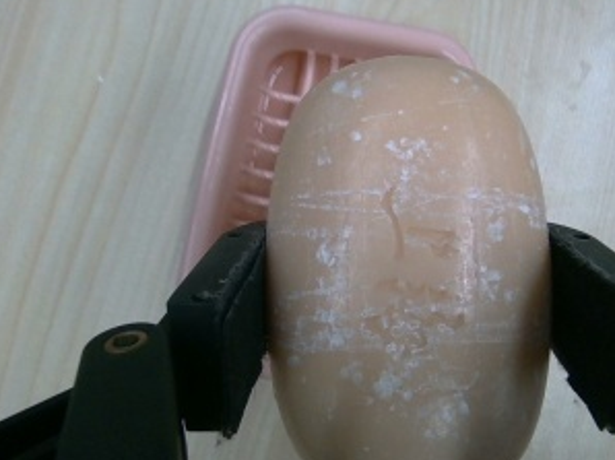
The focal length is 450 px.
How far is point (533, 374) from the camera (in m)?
0.080
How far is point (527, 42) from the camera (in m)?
0.182
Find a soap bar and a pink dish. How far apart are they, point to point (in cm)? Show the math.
Soap bar: pixel (407, 240), depth ≈ 7.3 cm
Pink dish: pixel (298, 44), depth ≈ 16.1 cm
Difference in the image plane ≈ 7.4 cm
Depth difference = 16.1 − 7.3 = 8.8 cm
Distance = √(difference in the image plane² + depth difference²) = √(7.4² + 8.8²) = 11.5 cm
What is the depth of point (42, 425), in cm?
6.1
